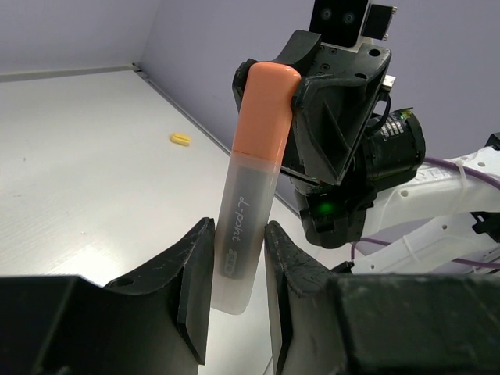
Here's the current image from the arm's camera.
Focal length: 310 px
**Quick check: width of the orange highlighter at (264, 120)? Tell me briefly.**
Measured across, the orange highlighter at (264, 120) comes to 2.2 cm.

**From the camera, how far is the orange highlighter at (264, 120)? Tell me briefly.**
Seen from the camera, the orange highlighter at (264, 120) lies at a depth of 12.9 cm.

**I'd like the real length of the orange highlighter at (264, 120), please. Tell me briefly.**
The longest side of the orange highlighter at (264, 120) is approximately 11.7 cm.

